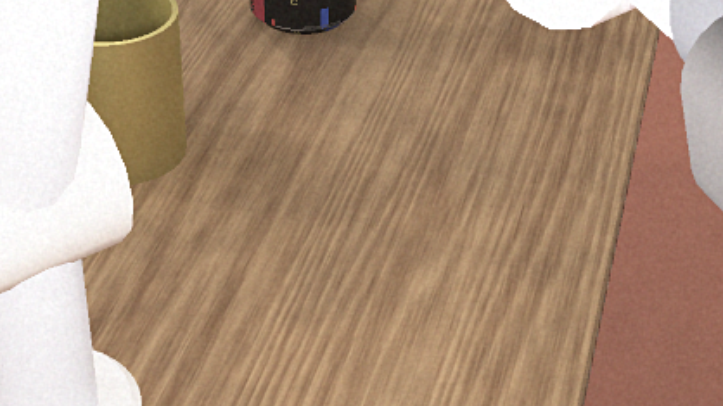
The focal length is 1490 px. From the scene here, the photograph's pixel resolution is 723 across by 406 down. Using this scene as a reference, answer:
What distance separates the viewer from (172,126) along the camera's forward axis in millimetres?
810

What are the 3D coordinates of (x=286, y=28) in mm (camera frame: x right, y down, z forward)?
(-47, -109, 943)

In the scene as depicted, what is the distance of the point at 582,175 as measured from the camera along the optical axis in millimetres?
830

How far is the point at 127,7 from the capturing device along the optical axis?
2.710ft

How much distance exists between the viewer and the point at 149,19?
825mm

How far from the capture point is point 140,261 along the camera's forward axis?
0.757 metres

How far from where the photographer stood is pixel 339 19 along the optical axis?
94.9 centimetres

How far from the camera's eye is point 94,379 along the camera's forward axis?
612 millimetres

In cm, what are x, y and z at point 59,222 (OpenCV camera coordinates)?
(-10.8, 0.7, 54.1)

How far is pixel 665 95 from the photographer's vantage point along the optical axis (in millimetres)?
2082

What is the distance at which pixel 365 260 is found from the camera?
2.500 feet

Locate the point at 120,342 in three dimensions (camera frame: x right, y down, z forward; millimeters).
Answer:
(-113, 66, 705)
